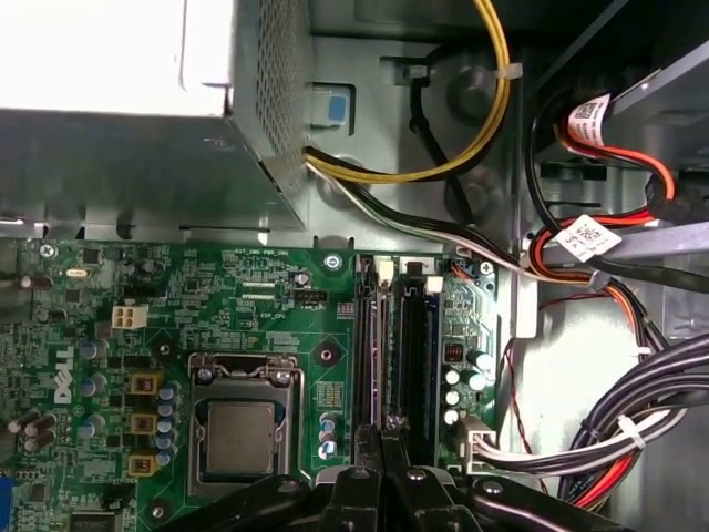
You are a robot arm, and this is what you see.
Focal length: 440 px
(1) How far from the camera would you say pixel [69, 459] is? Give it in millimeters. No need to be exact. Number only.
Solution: 201
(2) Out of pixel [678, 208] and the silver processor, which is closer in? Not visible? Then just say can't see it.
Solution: pixel [678, 208]
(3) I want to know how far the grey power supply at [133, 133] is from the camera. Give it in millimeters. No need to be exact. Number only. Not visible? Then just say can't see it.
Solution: 74
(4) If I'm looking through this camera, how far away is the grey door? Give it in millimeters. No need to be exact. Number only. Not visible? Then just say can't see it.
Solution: can't see it
